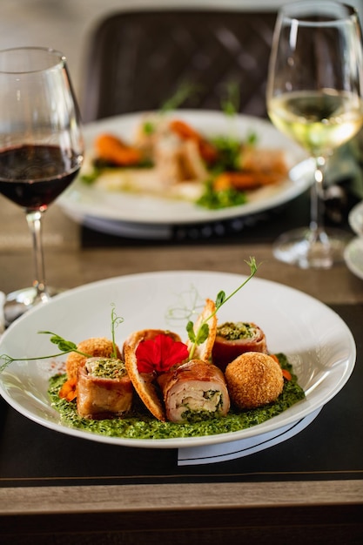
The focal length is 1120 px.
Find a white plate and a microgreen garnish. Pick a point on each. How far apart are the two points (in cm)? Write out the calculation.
White plate: at (184, 210), depth: about 127.2 cm
Microgreen garnish: at (218, 304), depth: about 84.9 cm
Difference across the image: about 9.8 cm
Depth difference = 127.2 - 84.9 = 42.3 cm
Distance = sqrt(difference across the image^2 + depth difference^2) = sqrt(9.8^2 + 42.3^2) = 43.4 cm
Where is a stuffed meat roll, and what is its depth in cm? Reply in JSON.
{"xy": [194, 392], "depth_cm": 80.1}
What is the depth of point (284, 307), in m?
0.969
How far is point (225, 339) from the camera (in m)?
0.865
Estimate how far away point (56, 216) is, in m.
1.304
